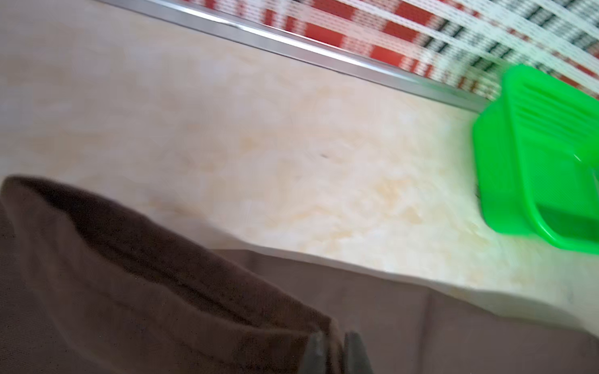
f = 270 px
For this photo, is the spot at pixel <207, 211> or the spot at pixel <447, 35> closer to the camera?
The spot at pixel <207, 211>
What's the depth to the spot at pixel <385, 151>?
38.4 cm
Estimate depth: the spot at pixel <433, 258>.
35.1 cm
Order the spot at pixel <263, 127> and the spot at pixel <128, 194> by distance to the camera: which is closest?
The spot at pixel <128, 194>
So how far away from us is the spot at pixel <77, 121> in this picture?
29.0 cm
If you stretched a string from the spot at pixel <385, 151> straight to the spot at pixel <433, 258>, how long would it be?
15.7 cm
